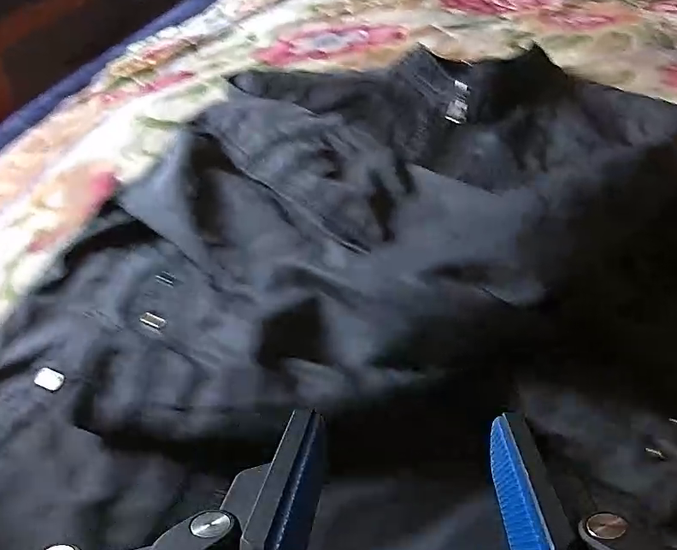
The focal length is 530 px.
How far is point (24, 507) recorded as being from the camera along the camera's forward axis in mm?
196

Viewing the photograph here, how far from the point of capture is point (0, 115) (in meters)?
1.091

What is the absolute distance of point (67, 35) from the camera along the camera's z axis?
1.235m

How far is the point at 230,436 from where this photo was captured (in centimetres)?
21.9

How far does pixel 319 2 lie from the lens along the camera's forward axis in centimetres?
91.8

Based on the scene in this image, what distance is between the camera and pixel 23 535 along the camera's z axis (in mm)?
184

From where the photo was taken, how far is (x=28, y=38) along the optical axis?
3.678 feet

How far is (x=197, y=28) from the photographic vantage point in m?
0.900
